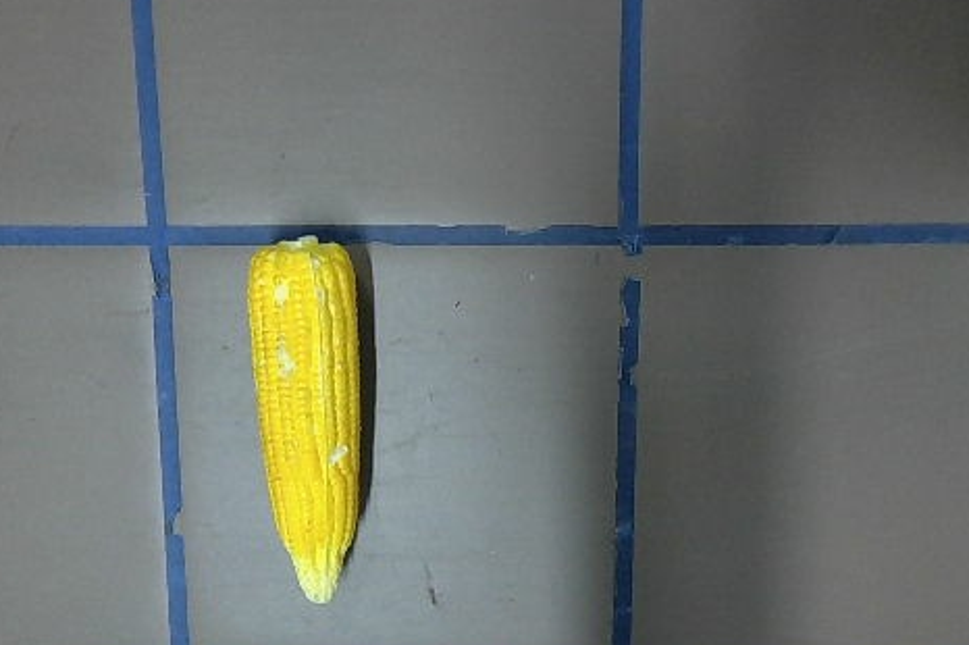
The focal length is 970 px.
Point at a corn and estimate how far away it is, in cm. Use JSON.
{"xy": [308, 419], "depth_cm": 39.8}
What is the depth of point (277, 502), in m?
0.413
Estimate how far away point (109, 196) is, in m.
0.419
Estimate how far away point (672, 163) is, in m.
0.413
